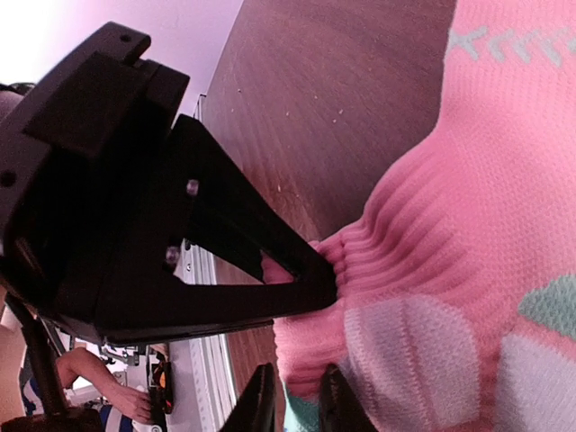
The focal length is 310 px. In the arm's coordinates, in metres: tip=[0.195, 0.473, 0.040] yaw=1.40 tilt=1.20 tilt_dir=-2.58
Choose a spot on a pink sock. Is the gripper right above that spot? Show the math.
Pink sock: at (448, 330)
Spot straight below the gripper: (297, 377)
Error right in the image ≈ 0.050 m
Error up in the image ≈ 0.015 m
Image right, in the arm's axes = (cos(yaw), sin(yaw)) = (cos(1.40), sin(1.40)) = (0.170, 0.985)
Image up, in the arm's axes = (-sin(yaw), cos(yaw)) = (-0.985, 0.170)
Move = error right * image right + error up * image up = 0.050 * (0.170, 0.985) + 0.015 * (-0.985, 0.170) = (-0.006, 0.052) m
Goal = tip + move = (0.195, 0.473) + (-0.006, 0.052) = (0.189, 0.525) m
Distance to move = sqrt((-0.006)^2 + 0.052^2) = 0.052 m
Lined up (within 0.02 m)? 0.052 >= 0.02, so no
